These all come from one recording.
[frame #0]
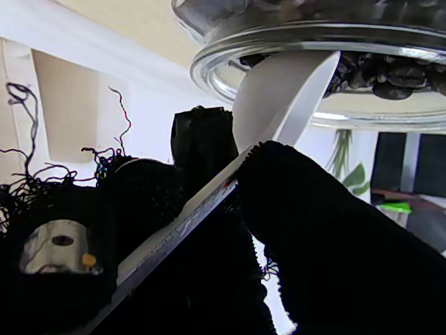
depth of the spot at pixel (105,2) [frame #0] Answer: 40.4 centimetres.
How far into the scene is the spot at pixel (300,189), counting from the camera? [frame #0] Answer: 9.0 centimetres.
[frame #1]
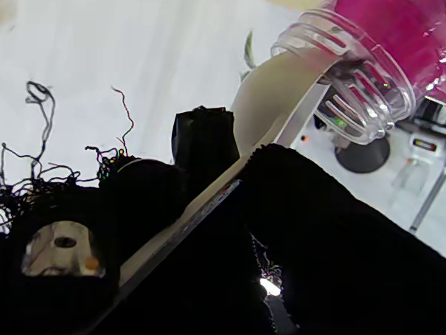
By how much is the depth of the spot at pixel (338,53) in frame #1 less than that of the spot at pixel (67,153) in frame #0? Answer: 27.4 centimetres.
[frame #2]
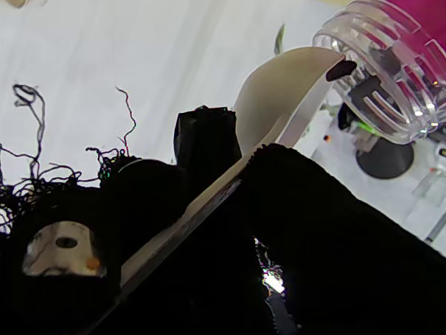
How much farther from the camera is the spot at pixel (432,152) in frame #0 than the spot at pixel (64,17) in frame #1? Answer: 209.0 centimetres.
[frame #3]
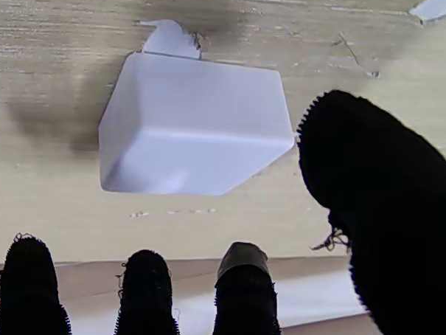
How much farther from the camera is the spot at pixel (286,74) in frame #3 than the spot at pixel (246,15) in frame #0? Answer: 4.5 centimetres.
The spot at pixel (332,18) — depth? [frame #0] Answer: 10.2 centimetres.
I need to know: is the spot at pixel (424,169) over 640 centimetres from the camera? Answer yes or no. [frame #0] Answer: No.
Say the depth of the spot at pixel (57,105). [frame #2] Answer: 51.1 centimetres.
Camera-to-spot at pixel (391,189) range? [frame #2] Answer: 298.0 centimetres.
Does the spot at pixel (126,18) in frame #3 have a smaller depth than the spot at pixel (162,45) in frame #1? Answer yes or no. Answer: Yes.
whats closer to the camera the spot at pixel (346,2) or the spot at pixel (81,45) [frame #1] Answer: The spot at pixel (346,2).
